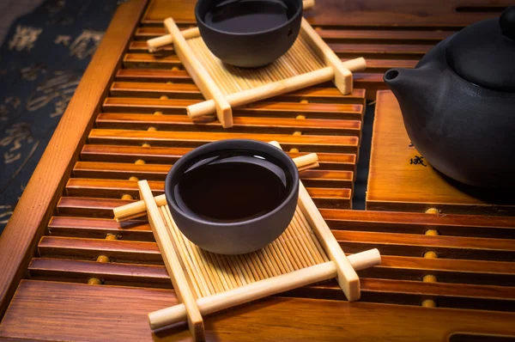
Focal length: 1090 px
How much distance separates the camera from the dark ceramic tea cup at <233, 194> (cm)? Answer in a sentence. In this image, the depth of the dark ceramic tea cup at <233, 194> is roughly 50 cm.
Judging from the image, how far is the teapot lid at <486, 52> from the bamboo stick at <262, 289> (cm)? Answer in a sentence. The distance of the teapot lid at <486, 52> from the bamboo stick at <262, 289> is about 15 cm.
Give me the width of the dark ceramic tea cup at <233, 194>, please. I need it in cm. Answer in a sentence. The dark ceramic tea cup at <233, 194> has a width of 6 cm.
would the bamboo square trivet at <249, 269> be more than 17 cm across No.
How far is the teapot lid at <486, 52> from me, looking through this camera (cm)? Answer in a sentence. The distance between the lens and the teapot lid at <486, 52> is 49 cm.
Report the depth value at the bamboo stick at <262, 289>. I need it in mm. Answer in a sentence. The bamboo stick at <262, 289> has a depth from the camera of 491 mm.
